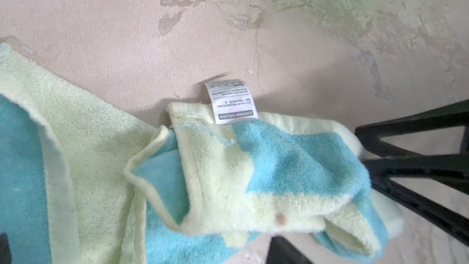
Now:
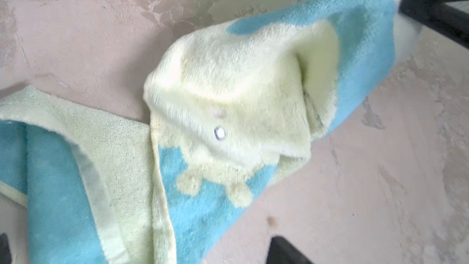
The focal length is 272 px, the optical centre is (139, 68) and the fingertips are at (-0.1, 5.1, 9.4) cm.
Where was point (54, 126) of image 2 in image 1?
[18, 97]
